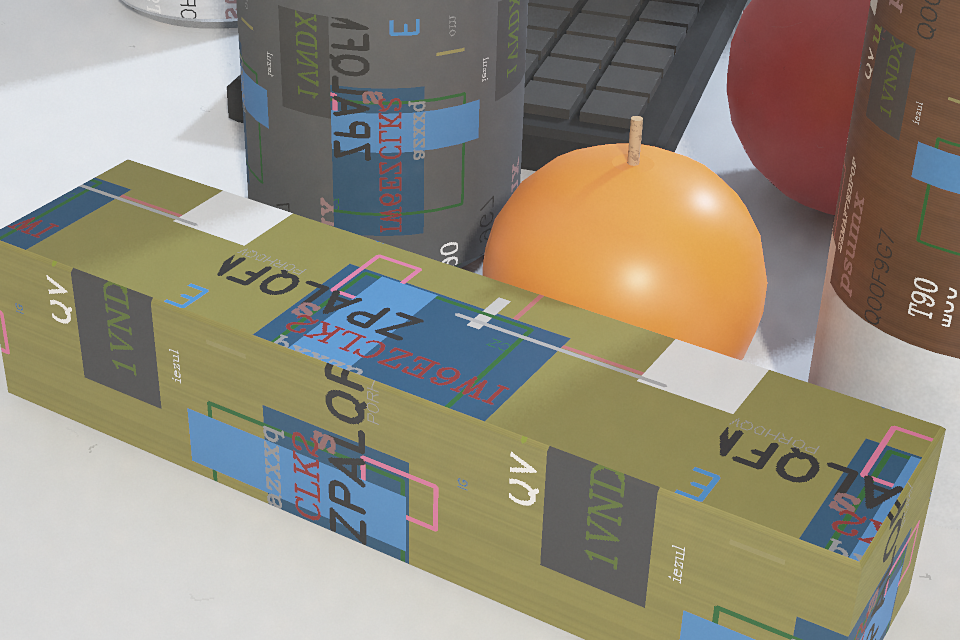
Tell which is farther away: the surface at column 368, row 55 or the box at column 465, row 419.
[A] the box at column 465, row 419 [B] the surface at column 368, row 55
[B] the surface at column 368, row 55
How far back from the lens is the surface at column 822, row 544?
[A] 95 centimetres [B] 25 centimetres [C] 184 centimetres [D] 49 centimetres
[B] 25 centimetres
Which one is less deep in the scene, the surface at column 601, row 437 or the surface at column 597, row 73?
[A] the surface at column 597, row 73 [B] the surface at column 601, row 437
[B] the surface at column 601, row 437
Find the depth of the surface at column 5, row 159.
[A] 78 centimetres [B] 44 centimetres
[B] 44 centimetres
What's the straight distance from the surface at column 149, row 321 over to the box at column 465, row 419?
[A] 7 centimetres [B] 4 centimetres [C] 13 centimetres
[A] 7 centimetres
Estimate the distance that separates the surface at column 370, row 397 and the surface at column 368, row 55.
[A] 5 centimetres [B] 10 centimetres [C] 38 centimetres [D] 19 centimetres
[B] 10 centimetres
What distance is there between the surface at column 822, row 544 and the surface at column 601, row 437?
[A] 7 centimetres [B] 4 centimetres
[B] 4 centimetres
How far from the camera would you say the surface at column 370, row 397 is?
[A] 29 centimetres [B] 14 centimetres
[A] 29 centimetres
